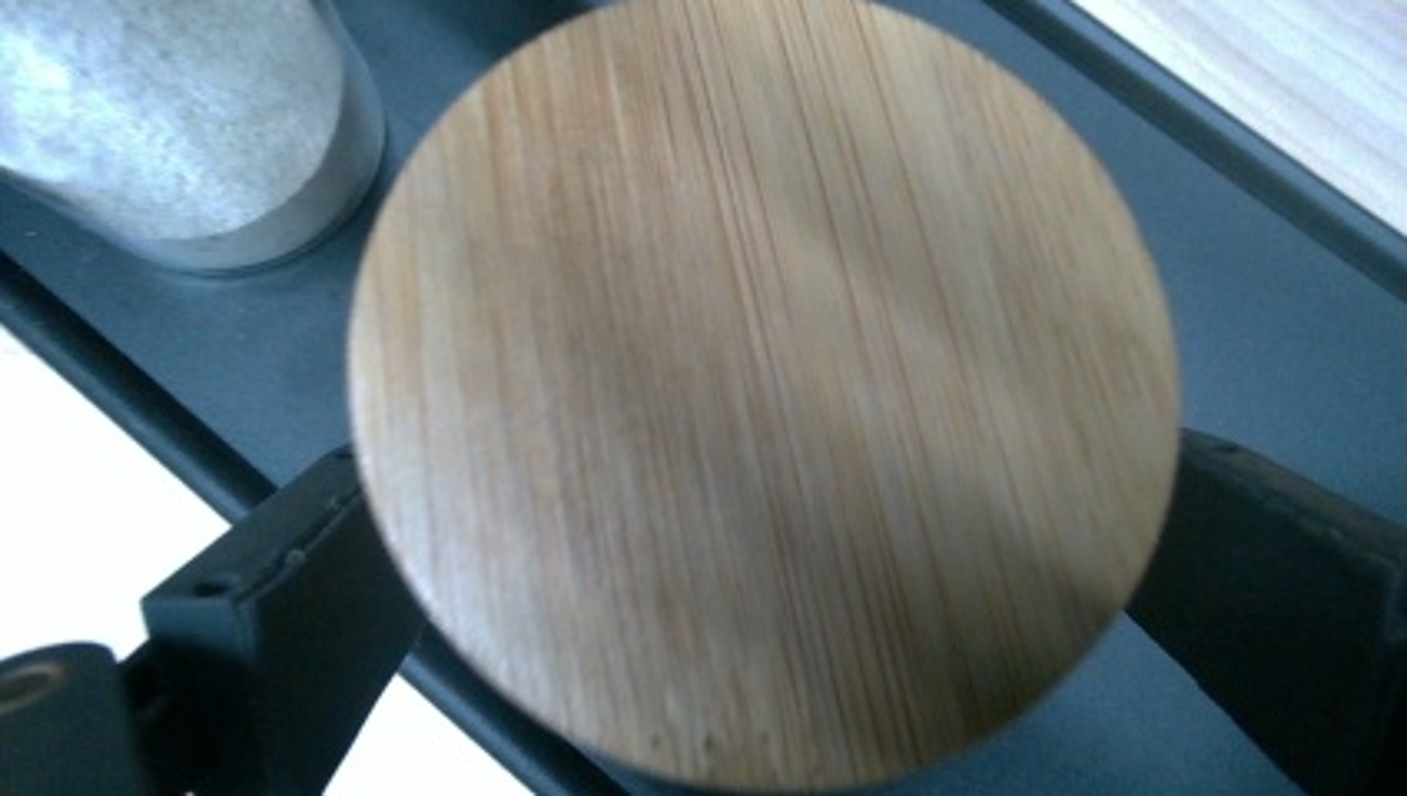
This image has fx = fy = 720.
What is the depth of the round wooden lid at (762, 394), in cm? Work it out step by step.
True size ≈ 6.7 cm
Edges: (353, 394), (1176, 394)
Size in pixels = 1176 - 353 = 823 px
Distance = focal length · true size / size in pixels = 720 · 6.7 / 823 = 5.9 cm
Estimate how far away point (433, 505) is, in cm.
5.4
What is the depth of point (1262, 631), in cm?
7.0
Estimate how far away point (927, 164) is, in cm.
6.4
